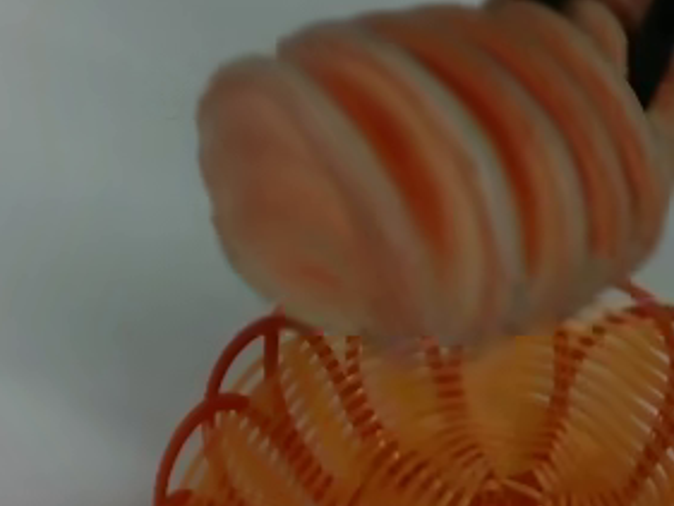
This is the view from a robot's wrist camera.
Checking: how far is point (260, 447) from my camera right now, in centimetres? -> 30.4
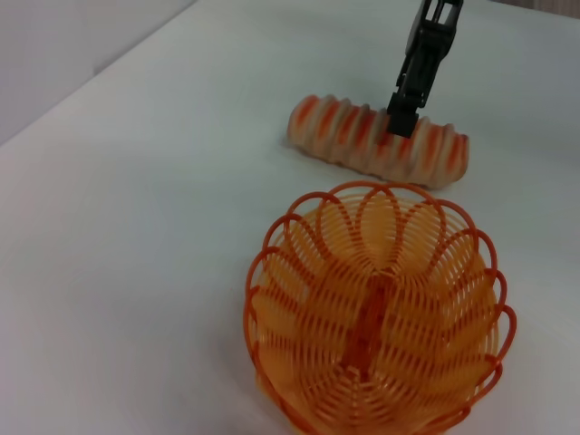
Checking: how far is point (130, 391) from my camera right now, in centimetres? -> 28.3
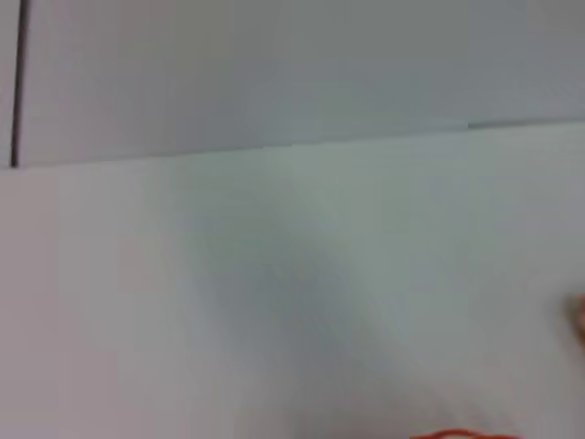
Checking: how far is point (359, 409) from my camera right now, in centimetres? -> 32.1
